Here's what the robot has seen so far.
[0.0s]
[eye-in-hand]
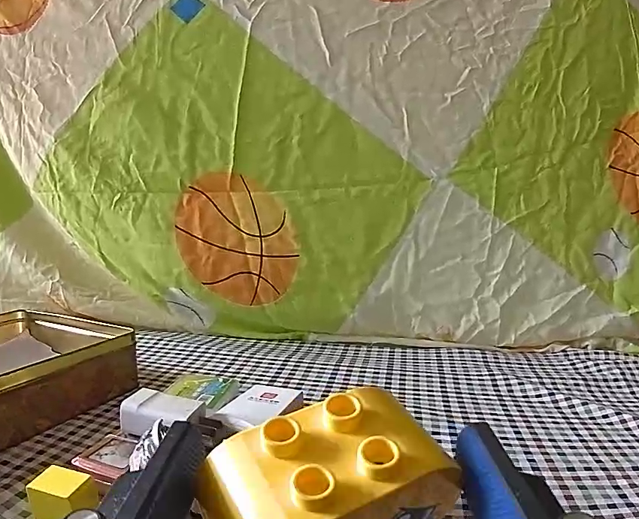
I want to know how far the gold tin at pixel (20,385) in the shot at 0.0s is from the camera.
10.4 inches
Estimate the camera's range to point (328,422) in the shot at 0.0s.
4.0 inches
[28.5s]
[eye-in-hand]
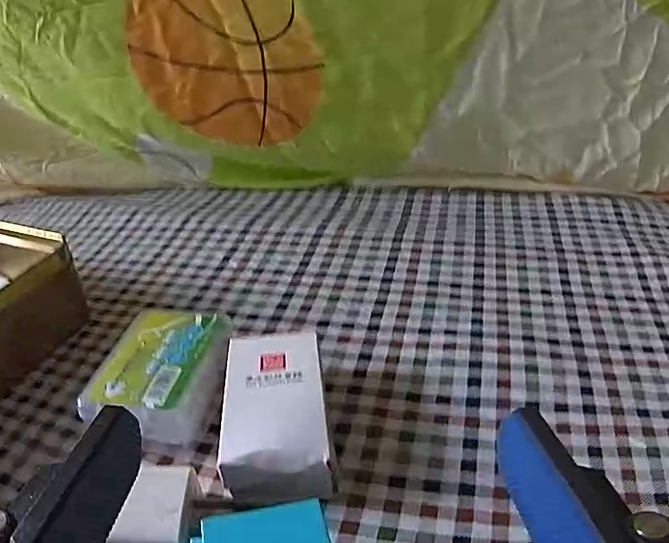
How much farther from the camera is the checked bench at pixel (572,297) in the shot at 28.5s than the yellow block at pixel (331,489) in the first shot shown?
8.3 inches
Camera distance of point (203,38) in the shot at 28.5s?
14.4 inches
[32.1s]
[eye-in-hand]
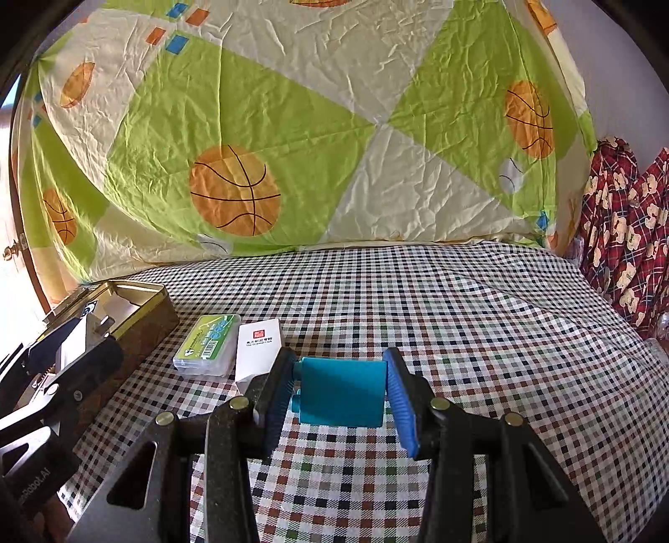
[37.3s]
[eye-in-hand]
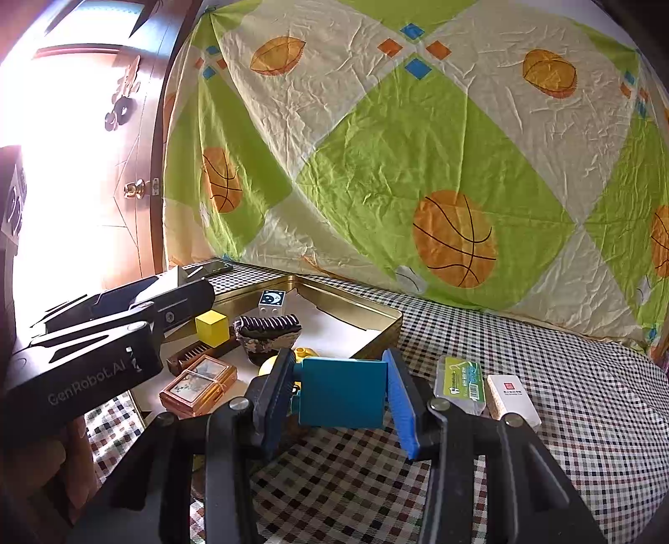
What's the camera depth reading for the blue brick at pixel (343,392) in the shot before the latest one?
4.2 inches
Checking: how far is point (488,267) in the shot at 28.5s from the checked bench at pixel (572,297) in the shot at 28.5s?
2.3 inches
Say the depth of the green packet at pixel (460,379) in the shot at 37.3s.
8.9 inches
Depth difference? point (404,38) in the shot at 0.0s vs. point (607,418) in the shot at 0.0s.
7.4 inches
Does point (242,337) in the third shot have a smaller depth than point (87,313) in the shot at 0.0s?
yes
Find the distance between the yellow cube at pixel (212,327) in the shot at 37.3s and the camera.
9.4 inches
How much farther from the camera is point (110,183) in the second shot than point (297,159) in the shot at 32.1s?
4.8 inches
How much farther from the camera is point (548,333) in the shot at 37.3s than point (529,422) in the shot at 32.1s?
8.8 inches
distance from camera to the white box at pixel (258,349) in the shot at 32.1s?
8.1 inches
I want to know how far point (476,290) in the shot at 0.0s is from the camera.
21.3 inches
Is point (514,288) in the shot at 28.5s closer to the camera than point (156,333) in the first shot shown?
yes
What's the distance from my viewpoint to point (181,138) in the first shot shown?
21.3 inches
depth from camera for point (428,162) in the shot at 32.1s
14.0 inches
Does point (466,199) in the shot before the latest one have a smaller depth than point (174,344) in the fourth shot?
no
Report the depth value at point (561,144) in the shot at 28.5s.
15.1 inches
